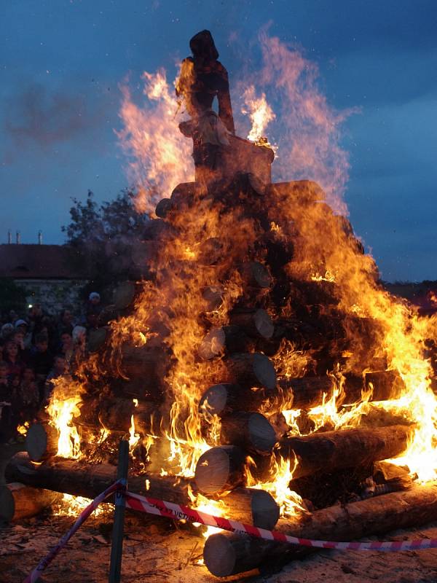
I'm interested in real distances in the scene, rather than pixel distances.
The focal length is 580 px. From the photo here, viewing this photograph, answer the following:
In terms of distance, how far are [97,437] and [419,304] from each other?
34.5 feet

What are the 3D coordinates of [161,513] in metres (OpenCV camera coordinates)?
(-0.50, 1.96, 5.12)

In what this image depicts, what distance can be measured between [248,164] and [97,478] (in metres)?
5.55

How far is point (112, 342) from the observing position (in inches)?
314

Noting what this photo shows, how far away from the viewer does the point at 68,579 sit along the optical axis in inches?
210

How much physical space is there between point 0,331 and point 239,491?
936 centimetres

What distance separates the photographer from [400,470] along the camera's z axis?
25.8ft

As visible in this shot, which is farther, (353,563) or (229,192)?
(229,192)

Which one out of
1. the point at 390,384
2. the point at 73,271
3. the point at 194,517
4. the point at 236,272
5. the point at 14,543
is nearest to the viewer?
the point at 194,517

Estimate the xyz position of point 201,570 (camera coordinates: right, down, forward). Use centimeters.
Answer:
(-16, 263, 548)

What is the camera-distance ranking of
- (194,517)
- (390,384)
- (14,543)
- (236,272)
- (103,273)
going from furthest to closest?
1. (103,273)
2. (390,384)
3. (236,272)
4. (14,543)
5. (194,517)

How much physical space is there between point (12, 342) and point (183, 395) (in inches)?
218

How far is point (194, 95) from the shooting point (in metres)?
9.57

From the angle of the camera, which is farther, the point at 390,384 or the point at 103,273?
the point at 103,273

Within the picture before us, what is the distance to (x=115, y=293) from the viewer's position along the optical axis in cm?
843

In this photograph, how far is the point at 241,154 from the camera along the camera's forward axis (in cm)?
959

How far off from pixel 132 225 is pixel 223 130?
668 inches

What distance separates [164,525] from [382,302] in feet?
16.5

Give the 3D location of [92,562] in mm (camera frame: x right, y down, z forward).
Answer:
(-1245, 2673, 5723)

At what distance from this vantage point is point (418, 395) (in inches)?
350

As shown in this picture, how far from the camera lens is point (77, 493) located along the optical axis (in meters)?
7.14

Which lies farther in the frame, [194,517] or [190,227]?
[190,227]

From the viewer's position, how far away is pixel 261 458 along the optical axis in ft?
20.4
